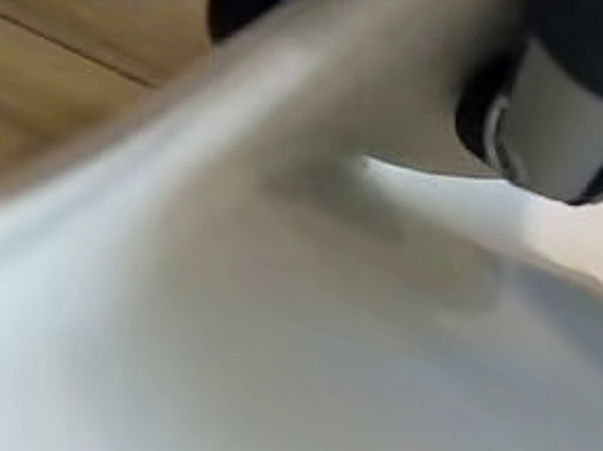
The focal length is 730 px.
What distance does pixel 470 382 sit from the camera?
0.513 feet

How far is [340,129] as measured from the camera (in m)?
0.138

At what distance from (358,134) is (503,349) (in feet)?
0.203

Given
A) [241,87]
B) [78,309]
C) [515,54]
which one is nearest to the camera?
[515,54]

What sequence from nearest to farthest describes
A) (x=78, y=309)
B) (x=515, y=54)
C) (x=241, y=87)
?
(x=515, y=54), (x=241, y=87), (x=78, y=309)

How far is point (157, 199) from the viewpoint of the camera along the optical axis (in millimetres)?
149

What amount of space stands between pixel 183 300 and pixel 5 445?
0.130ft

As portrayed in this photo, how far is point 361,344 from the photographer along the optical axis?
6.14 inches

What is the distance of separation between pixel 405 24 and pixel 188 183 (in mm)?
64

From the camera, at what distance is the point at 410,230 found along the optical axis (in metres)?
0.173

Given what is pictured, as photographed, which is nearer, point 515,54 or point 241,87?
point 515,54

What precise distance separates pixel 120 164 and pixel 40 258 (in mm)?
23

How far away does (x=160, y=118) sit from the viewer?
138 millimetres

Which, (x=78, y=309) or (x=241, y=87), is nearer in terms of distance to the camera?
(x=241, y=87)

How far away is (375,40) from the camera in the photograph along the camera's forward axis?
0.104 meters

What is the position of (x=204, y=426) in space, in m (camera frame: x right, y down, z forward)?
(-0.018, 0.037, 0.141)

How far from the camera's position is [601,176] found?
0.317ft

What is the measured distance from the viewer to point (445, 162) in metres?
0.145

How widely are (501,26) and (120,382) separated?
9.5cm

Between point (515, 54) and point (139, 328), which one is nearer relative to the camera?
point (515, 54)

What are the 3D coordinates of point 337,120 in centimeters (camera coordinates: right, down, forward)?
(0.7, -1.9, 13.4)

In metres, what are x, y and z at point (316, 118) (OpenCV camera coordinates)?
(0.003, -0.020, 0.132)

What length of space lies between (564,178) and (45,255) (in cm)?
9.9
